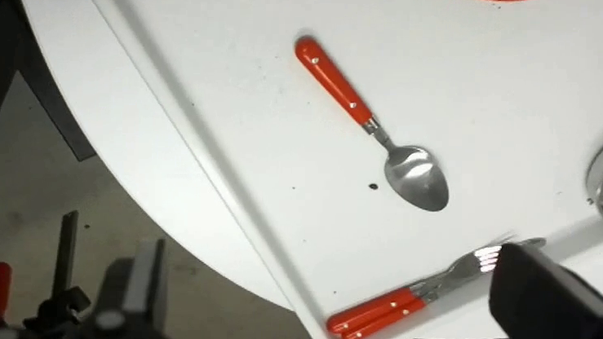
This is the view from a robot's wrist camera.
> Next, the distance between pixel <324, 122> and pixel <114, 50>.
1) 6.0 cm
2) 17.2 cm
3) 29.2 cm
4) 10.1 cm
2
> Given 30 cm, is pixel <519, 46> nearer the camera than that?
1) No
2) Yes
1
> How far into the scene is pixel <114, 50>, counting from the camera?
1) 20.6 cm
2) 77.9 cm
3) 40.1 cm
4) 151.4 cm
3
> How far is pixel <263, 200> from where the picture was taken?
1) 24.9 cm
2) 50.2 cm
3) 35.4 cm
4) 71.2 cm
2
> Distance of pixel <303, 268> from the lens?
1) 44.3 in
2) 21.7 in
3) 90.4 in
2
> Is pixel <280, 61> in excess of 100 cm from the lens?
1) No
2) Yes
1
